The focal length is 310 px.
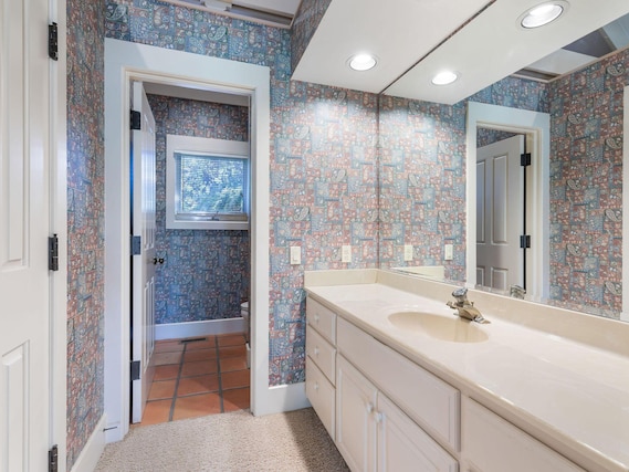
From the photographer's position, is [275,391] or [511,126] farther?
[275,391]

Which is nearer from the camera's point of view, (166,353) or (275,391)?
(275,391)

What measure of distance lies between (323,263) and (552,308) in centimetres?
125

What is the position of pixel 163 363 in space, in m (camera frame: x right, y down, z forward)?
(-1.35, 1.13, 2.74)

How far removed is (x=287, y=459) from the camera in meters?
1.59

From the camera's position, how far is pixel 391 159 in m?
2.08

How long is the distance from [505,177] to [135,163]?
77.4 inches

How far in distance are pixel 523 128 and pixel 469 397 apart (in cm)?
105

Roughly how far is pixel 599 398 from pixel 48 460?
172 cm

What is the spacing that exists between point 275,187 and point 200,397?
1.57m

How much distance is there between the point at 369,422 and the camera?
3.91ft

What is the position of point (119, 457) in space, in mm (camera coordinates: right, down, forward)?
(-1014, 1151, 1599)

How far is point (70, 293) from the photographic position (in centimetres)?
128

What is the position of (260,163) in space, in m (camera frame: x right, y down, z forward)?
(-0.34, -0.45, 1.92)

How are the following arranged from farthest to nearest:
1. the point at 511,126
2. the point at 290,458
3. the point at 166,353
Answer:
the point at 166,353 → the point at 290,458 → the point at 511,126

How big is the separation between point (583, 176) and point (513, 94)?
47cm

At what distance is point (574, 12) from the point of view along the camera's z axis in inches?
44.7

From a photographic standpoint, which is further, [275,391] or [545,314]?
[275,391]

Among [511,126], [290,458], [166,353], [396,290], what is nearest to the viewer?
[511,126]

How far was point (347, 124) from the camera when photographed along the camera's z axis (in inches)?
83.0

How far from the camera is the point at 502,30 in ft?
4.42

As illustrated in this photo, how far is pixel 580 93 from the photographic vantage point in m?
1.04

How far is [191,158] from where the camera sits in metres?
3.32
